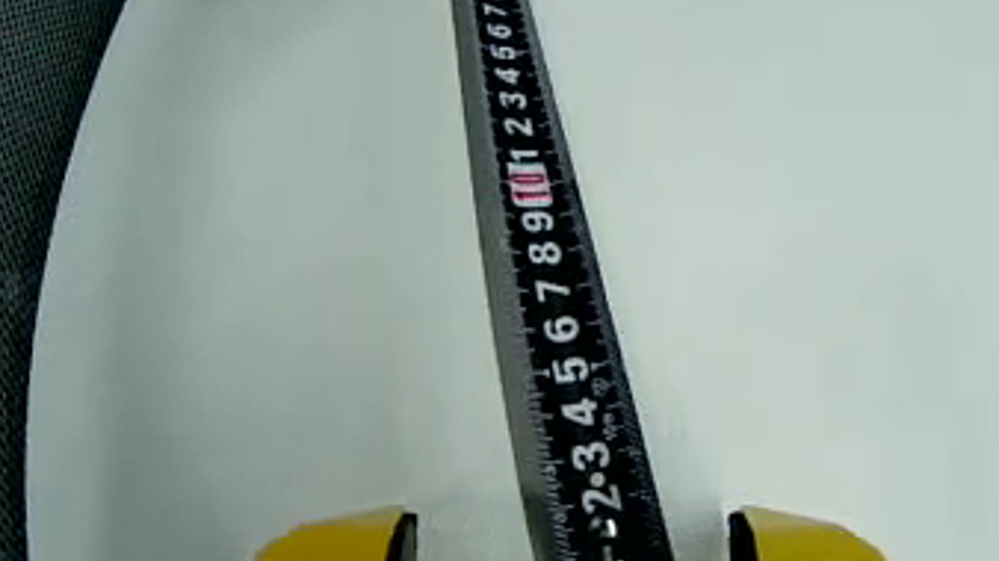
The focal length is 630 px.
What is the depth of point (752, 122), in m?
0.187
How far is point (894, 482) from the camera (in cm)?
13.4
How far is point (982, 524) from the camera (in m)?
0.127
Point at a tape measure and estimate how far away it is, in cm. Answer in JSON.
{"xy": [583, 470], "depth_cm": 12.6}
